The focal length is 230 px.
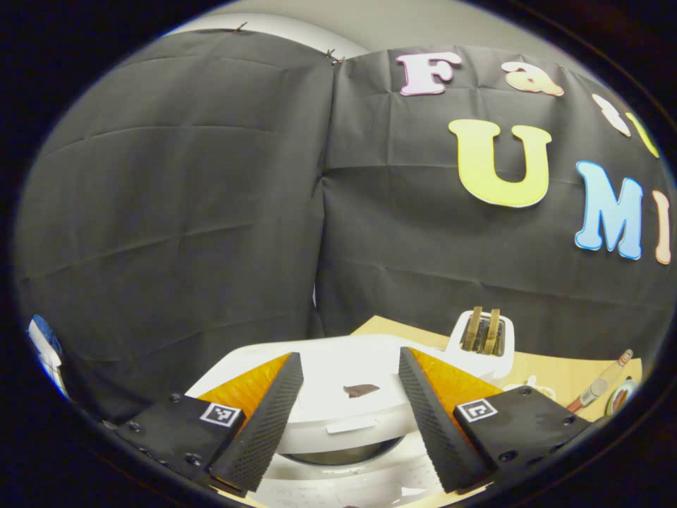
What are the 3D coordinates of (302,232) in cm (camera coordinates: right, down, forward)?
(-11.4, -7.6, 69.3)

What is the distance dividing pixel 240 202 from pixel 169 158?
248 millimetres

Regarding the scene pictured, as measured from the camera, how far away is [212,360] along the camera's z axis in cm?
55.5

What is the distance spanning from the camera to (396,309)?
27.83 inches

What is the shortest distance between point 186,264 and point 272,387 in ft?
1.74

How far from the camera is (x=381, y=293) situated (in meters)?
0.73

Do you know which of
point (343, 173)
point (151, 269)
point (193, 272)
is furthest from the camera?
point (343, 173)

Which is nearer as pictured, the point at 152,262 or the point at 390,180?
the point at 152,262

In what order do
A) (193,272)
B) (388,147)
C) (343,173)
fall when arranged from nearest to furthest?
(193,272) < (388,147) < (343,173)

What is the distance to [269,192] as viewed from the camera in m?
0.59

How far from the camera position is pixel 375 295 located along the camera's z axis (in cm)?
74.2

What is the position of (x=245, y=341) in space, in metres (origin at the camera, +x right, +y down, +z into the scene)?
(-0.298, 0.316, 0.626)

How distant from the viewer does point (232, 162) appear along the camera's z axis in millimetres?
505

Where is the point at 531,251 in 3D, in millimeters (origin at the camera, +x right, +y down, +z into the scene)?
(506, -11, 432)

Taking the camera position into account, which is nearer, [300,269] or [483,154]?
[483,154]

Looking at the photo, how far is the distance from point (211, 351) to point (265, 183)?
594 millimetres

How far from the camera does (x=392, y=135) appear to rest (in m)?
0.59

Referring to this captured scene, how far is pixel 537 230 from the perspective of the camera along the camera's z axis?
414 millimetres

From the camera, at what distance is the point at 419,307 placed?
658 mm

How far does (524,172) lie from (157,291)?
1018mm

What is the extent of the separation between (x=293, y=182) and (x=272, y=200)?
9.2 cm

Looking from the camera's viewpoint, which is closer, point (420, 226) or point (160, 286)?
point (160, 286)

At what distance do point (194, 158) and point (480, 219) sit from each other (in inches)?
29.94
